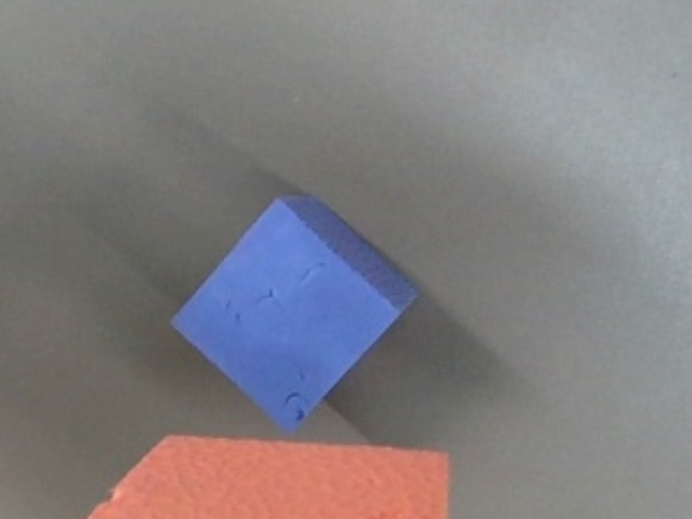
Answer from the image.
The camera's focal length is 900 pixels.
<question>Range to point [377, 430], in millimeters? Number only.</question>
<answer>375</answer>
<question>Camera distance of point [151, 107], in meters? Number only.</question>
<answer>0.382</answer>
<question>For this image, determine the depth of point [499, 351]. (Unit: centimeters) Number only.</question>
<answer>36.1</answer>
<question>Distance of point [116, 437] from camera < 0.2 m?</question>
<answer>no</answer>
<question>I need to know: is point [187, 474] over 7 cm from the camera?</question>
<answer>yes</answer>
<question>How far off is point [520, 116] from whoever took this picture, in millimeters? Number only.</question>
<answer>351</answer>
